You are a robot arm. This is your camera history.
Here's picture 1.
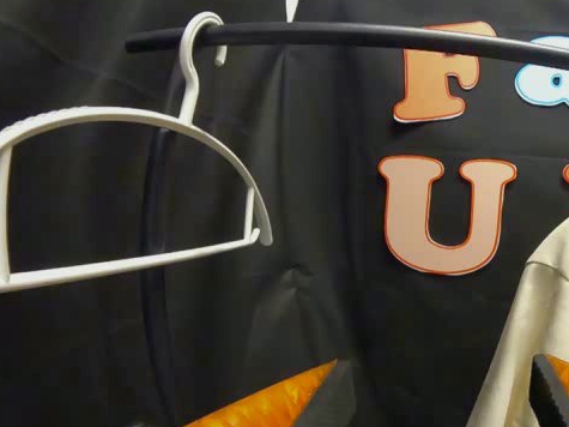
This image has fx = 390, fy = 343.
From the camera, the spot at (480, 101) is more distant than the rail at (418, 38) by 21.2 in.
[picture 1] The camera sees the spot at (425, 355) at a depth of 34.0 in.
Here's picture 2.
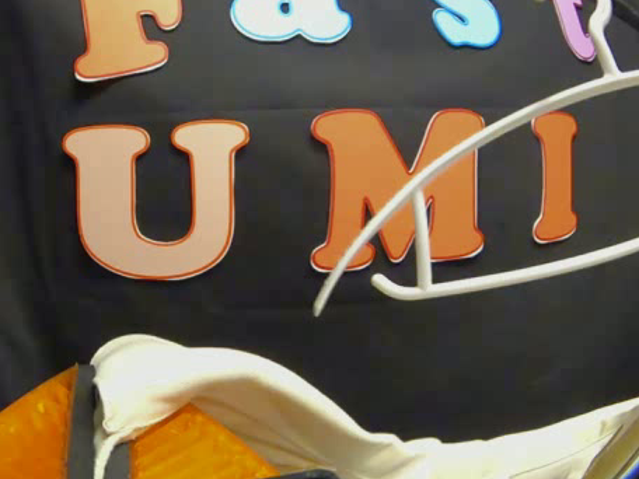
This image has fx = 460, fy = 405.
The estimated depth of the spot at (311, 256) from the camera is 30.0 in.
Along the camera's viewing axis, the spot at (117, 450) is 3.7 in out.
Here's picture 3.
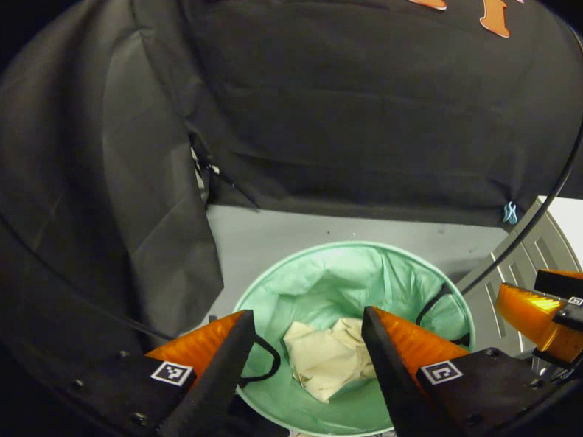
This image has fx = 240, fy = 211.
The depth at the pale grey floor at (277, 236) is 38.7 in.
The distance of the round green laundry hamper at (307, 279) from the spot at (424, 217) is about 33.7 in.
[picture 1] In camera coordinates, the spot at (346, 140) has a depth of 37.4 in.
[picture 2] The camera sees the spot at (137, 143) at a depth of 26.6 in.
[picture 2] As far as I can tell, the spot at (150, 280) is 28.5 in from the camera.
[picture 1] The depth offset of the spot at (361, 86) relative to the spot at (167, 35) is 25.3 in.
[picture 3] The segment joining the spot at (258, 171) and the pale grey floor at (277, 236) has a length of 13.2 in.
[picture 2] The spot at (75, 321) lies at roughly 28.1 in from the camera.
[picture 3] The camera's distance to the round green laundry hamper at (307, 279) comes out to 16.0 in.
